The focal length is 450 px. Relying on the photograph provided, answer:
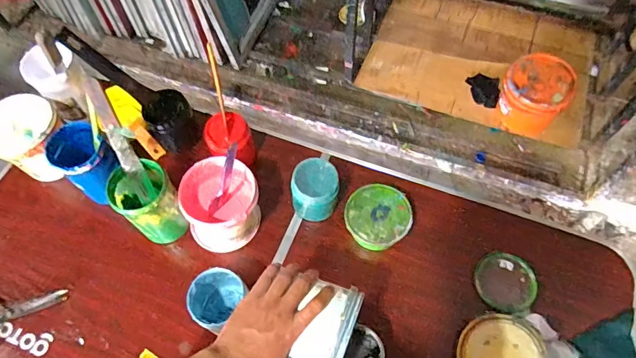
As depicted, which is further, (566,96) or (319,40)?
(319,40)

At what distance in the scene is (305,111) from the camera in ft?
5.647

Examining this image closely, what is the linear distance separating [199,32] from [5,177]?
879mm

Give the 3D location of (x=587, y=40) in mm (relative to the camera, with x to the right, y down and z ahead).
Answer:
(1059, -545, 1759)

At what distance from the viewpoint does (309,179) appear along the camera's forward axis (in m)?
0.791

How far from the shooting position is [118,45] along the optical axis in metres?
1.817

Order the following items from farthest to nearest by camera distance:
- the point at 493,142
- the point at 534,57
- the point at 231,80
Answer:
the point at 231,80 → the point at 493,142 → the point at 534,57

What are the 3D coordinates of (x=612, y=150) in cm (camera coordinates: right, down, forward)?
(96.7, -9.4, 146.7)

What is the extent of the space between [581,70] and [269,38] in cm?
122.8

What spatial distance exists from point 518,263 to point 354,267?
0.286 m

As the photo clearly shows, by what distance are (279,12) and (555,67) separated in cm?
108.6

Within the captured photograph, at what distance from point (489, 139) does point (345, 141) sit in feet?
1.643

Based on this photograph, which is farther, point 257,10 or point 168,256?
point 257,10

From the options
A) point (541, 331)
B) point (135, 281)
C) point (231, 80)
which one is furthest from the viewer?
point (231, 80)

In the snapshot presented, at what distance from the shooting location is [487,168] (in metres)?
1.520

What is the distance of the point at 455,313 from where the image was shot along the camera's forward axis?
0.765 meters

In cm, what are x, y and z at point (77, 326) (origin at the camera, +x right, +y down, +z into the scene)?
(-41.1, 25.2, 76.3)

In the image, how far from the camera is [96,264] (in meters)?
0.798

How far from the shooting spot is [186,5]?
152.9 cm

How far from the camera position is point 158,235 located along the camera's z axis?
0.796m

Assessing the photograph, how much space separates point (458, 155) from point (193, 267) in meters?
1.030

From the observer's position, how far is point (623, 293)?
747 mm
